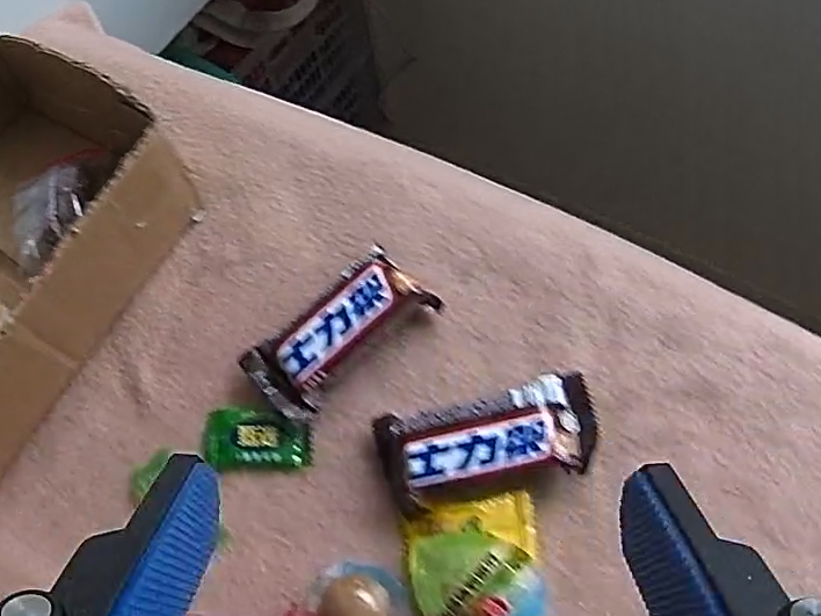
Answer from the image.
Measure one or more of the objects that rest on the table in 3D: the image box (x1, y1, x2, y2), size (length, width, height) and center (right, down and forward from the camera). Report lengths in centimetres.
chocolate bar: [372, 372, 597, 515]; [7.9, 3.7, 2.0]; [3.0, 4.9, 25.6] cm
chocolate bar: [240, 246, 442, 421]; [7.3, 3.8, 2.0]; [-3.0, 1.0, 28.2] cm

